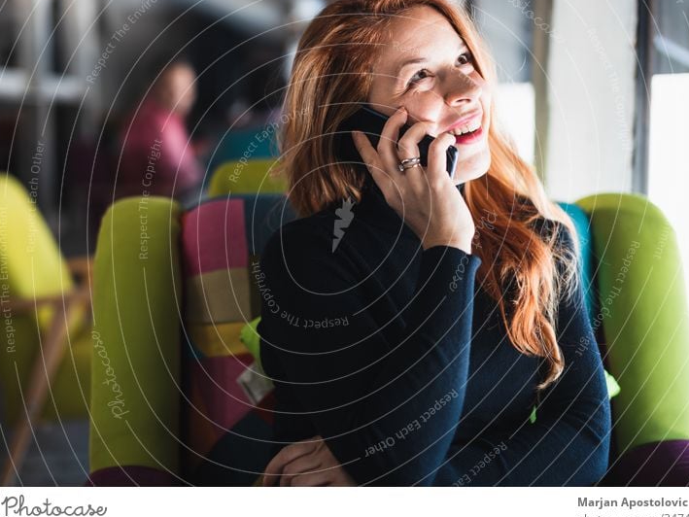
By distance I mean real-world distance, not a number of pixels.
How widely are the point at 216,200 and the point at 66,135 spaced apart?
4.37 metres

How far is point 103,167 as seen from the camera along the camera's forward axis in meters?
2.83

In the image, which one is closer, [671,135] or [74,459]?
[671,135]

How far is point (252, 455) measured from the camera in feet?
2.92

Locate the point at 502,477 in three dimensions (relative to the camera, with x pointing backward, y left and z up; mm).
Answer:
(-768, -160, -222)

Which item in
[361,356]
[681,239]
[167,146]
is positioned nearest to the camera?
[361,356]

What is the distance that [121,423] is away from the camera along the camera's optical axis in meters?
0.89

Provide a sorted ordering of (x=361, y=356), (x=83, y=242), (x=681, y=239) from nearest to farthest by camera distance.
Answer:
(x=361, y=356) → (x=681, y=239) → (x=83, y=242)

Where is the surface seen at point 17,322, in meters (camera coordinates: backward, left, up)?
(-1.59, 0.69, -0.13)

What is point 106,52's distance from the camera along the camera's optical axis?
2.70 ft

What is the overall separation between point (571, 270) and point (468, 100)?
0.22m

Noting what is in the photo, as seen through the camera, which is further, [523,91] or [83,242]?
[83,242]

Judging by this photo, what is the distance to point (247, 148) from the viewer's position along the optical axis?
65.2 inches

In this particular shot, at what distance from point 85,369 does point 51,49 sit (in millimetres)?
4045

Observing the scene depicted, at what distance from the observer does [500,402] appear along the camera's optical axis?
2.57ft

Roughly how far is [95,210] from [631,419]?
2291mm

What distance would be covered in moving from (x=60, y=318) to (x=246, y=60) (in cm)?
236

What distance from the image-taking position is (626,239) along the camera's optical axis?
899 millimetres

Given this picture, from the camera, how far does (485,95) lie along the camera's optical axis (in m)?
0.78

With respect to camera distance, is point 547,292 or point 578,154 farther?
point 578,154

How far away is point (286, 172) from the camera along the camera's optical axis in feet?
2.77

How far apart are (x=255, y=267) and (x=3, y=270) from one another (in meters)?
0.88

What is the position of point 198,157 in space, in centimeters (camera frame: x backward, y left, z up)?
(-332, 64, 44)
